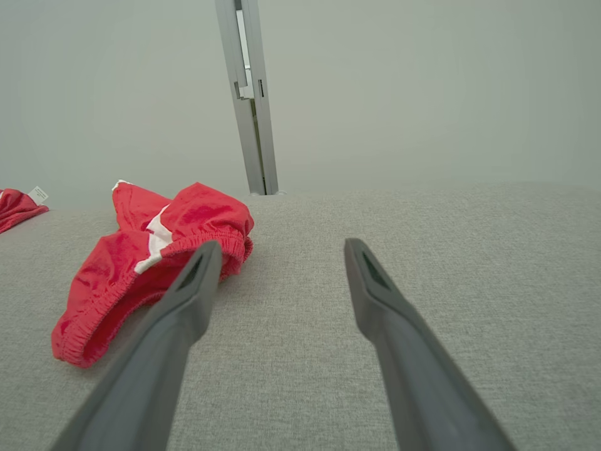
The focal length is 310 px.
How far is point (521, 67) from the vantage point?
2.046ft

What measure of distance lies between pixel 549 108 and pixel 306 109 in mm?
495

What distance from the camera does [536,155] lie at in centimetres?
71.0

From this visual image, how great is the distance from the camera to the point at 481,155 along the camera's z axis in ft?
2.347

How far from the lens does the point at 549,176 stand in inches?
28.80

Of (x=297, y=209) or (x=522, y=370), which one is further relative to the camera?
(x=297, y=209)

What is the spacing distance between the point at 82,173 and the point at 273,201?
0.663m

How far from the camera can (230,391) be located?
0.655ft

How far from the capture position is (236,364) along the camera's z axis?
0.215 meters

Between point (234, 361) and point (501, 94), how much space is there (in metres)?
0.725

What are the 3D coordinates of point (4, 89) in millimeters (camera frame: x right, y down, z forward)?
(-736, -340, 676)

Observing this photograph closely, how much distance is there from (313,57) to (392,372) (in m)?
0.672

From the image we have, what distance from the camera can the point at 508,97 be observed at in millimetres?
652

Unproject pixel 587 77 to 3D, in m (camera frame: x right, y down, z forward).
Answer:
(0.561, -0.290, 0.626)

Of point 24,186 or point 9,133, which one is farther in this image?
point 24,186

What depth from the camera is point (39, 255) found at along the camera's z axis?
0.349 metres

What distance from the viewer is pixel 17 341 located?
0.237 m

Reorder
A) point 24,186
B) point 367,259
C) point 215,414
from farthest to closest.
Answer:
point 24,186 > point 215,414 > point 367,259

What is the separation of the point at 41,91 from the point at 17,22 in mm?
150

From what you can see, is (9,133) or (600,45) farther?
(9,133)

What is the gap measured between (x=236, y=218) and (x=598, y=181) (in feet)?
2.867

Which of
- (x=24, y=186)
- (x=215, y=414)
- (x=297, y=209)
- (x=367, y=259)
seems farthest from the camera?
(x=24, y=186)

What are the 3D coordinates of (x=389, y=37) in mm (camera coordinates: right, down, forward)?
(171, -362, 606)
